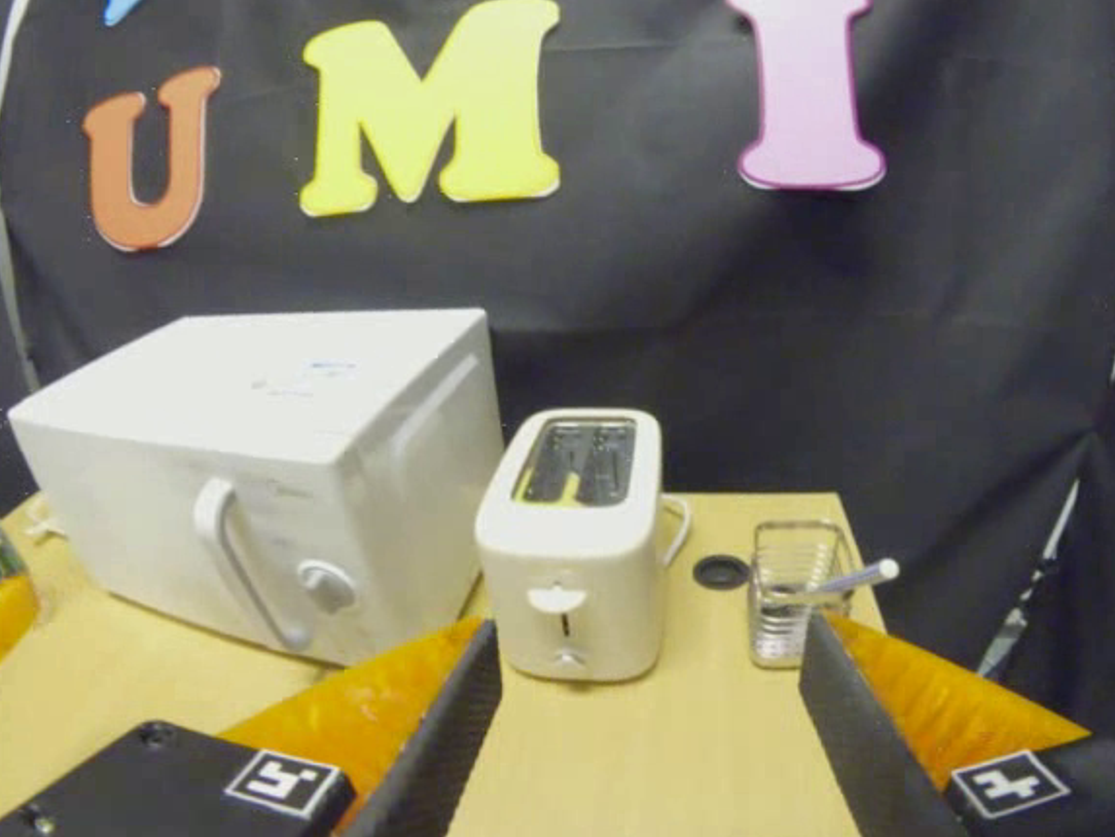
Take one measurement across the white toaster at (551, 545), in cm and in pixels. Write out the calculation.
Actual span ≈ 12.5 cm
Endpoints: (477, 545), (660, 545)
Span in pixels = 660 − 477 = 183 px
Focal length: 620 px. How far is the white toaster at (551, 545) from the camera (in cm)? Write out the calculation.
Distance = focal length × actual span ÷ span in pixels = 620 × 12.5 ÷ 183 = 42.3 cm
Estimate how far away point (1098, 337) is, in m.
0.694
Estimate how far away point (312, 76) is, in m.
0.660
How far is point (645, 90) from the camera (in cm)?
66.6
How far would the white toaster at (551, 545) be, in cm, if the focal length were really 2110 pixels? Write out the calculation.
Distance = focal length × actual span ÷ span in pixels = 2110 × 12.5 ÷ 183 = 144.1 cm
